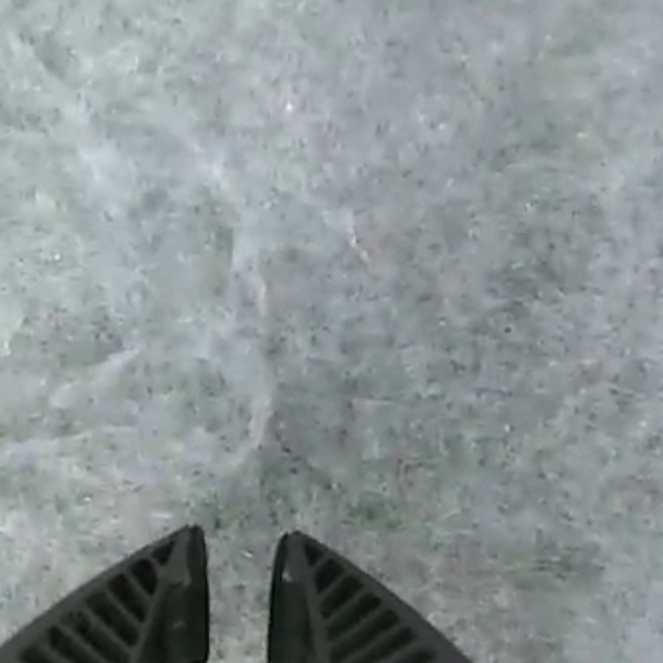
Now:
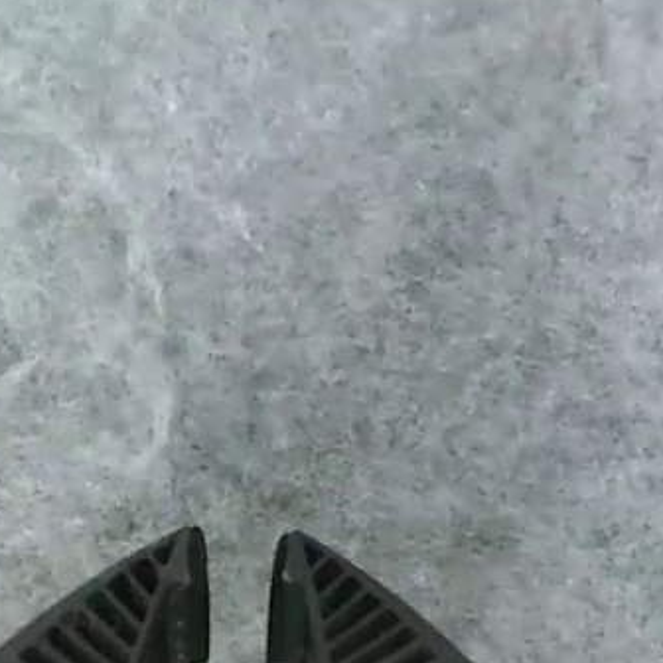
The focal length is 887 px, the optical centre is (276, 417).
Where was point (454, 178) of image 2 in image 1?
[563, 201]
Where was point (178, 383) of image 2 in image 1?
[276, 385]
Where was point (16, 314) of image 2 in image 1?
[118, 303]
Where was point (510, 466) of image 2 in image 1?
[598, 494]
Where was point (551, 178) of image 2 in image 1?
[659, 208]
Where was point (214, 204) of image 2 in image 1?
[322, 208]
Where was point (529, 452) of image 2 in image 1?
[618, 481]
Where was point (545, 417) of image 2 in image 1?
[636, 447]
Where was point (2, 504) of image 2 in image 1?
[92, 491]
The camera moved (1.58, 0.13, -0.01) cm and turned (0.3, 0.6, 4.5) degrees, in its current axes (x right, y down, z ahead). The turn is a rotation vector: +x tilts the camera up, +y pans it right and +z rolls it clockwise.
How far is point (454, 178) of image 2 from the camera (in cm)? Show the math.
Same point in image 1: (563, 201)
Lens distortion: small
Corrected for the turn = (563, 201) rotated by (-0.3, -0.6, -4.5) degrees = (535, 185)
Parallax in x = 535 - 454 = 81 px
Pixels from centre = 535 - 276 = 259 px
Depth = (focal length · move right - pixels from centre · move ahead) / parallax = (887 · 1.58 - 259 · (-0.01)) / 81 = (1401.46 - (-2.59)) / 81 = 1404.05 / 81 = 17.3 cm
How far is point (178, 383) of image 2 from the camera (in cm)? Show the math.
Same point in image 1: (276, 385)
Lens distortion: small
Corrected for the turn = (276, 385) rotated by (-0.3, -0.6, -4.5) degrees = (264, 390)
Parallax in x = 264 - 178 = 86 px
Pixels from centre = 264 - 276 = -12 px
Depth = (focal length · move right - pixels from centre · move ahead) / parallax = (887 · 1.58 - (-12) · (-0.01)) / 86 = (1401.46 - 0.12) / 86 = 1401.34 / 86 = 16.3 cm
